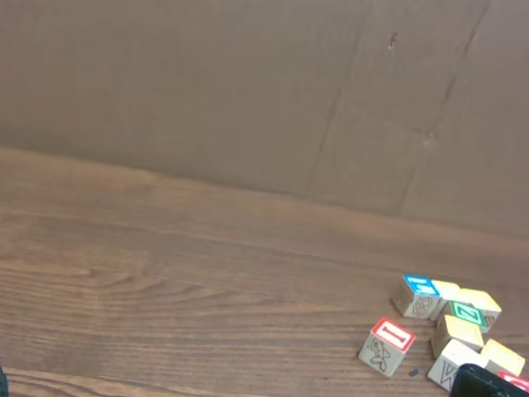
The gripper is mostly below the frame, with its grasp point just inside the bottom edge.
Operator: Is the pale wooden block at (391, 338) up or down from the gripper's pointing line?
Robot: down
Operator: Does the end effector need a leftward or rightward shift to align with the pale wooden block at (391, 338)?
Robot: right
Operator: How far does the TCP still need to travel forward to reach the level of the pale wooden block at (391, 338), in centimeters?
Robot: 19.9 cm
